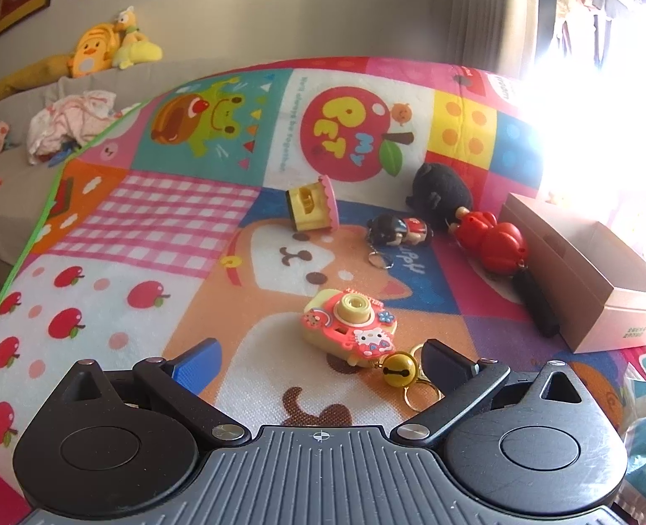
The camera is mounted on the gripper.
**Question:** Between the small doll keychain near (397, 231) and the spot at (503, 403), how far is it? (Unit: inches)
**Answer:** 8.6 in

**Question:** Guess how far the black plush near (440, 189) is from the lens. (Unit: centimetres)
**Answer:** 32.3 cm

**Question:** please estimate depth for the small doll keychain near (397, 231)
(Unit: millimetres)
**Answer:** 287 mm

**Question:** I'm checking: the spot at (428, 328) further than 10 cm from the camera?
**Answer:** yes

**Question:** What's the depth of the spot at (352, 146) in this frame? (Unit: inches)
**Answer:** 15.1 in

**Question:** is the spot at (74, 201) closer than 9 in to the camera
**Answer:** no

